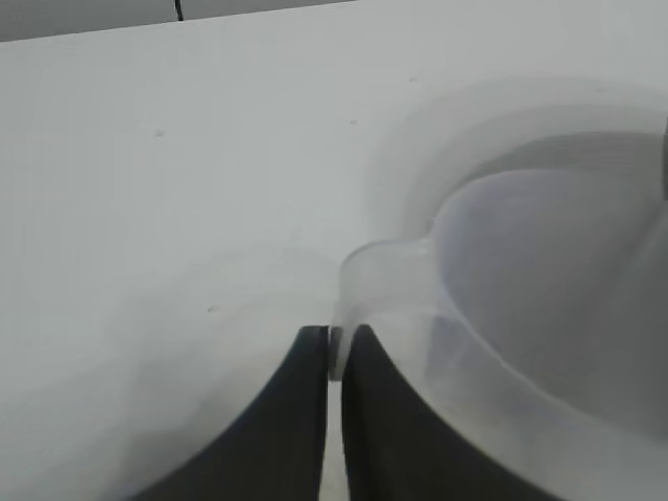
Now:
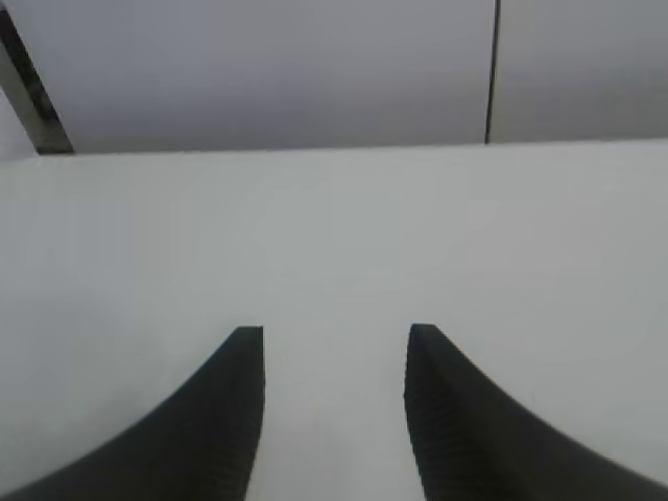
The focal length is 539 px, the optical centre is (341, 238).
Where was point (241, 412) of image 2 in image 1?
on the gripper
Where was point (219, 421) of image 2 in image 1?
on the gripper
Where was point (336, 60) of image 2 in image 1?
out of view
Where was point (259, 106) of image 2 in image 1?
out of view
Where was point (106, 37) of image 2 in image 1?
out of view
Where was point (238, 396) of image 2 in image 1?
on the gripper
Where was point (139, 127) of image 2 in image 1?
out of view
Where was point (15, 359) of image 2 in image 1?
out of view
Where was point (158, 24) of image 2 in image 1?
out of view
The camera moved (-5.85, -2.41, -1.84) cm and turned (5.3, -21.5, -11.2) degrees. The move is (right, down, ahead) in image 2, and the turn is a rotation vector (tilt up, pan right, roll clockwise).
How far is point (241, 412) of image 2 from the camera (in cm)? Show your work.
Match in image 1: it moves with the camera, so can't triangulate
Depth by eye ≈ 9.9 cm
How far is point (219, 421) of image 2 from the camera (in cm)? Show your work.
Match in image 1: it moves with the camera, so can't triangulate
Depth by eye ≈ 8.4 cm
